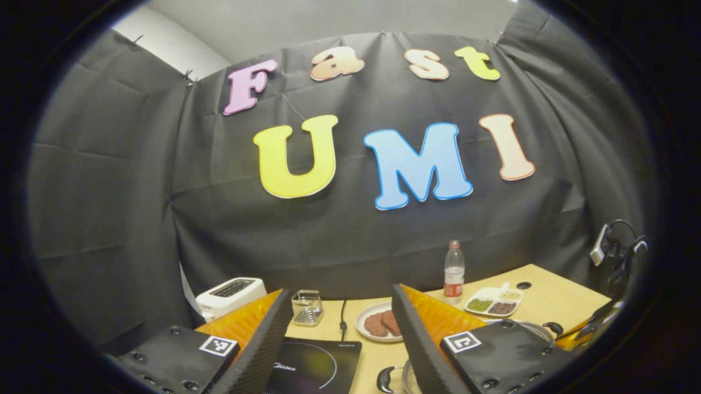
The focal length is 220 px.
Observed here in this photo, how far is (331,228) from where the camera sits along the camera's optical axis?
70.9cm

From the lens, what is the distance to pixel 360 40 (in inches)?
31.40

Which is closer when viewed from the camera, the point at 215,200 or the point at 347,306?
the point at 347,306

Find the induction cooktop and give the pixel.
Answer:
(307, 381)

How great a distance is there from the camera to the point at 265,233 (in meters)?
0.727

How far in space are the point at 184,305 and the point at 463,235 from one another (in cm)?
123.7

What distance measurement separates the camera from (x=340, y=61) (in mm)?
789

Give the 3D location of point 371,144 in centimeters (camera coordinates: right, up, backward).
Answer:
(7.5, 20.5, -70.7)

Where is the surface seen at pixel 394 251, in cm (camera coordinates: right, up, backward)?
(14.9, -20.6, -67.9)

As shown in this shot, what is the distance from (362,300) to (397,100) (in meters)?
0.849

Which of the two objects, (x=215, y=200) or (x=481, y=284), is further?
(x=215, y=200)

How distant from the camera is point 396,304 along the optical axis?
0.422ft

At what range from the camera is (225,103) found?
82.1 centimetres

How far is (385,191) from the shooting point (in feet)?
2.279

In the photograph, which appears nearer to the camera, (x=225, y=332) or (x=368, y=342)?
(x=225, y=332)

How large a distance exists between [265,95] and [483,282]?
1249 mm

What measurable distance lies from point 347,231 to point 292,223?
0.648ft

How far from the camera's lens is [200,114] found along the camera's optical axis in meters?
0.833
